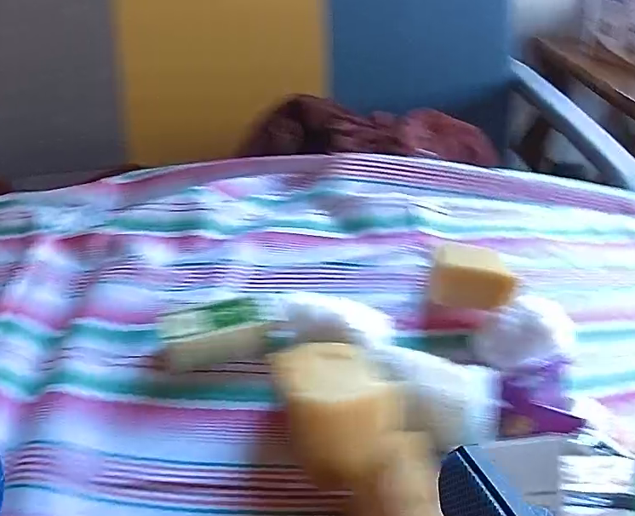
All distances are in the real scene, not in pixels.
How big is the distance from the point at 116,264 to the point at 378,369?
231mm

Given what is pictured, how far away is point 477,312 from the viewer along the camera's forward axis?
381mm

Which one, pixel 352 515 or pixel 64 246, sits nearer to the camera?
pixel 352 515

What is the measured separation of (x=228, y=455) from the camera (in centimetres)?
27.6

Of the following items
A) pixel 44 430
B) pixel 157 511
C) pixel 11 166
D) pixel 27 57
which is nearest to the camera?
pixel 157 511

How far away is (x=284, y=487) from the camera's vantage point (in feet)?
0.860

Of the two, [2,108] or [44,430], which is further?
[2,108]

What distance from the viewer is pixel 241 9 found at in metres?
0.852

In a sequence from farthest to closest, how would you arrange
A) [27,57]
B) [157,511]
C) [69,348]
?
[27,57], [69,348], [157,511]

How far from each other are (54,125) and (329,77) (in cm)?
54.2

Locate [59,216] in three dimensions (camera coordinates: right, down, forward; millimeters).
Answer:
(-249, -43, 463)

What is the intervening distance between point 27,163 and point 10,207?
1.855 feet

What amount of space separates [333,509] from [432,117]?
0.637 meters

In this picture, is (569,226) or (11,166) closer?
(569,226)

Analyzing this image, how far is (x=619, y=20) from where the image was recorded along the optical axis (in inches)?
37.11

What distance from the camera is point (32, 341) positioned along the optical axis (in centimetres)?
33.8

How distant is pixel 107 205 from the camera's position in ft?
1.773

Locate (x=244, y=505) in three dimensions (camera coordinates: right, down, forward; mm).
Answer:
(-35, 129, 251)

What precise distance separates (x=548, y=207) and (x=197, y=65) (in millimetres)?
659

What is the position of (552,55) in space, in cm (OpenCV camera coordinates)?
(56.1, -46.5, 106.3)

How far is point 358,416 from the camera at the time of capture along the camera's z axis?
242 mm

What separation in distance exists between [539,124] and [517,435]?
1.173 metres

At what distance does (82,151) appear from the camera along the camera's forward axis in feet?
3.091
